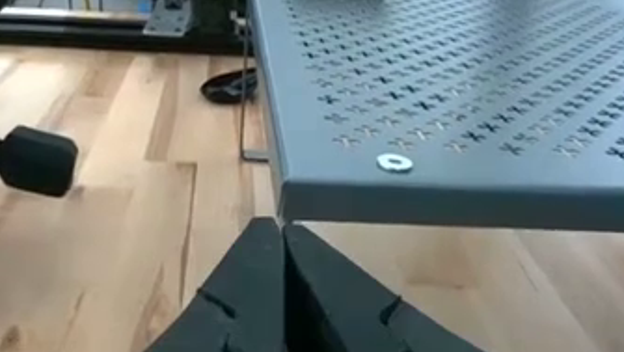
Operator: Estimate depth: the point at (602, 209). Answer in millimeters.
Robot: 172mm
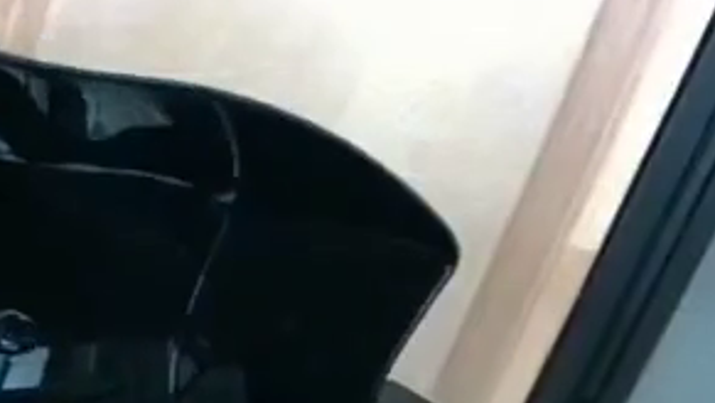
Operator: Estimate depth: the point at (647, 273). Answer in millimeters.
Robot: 160mm
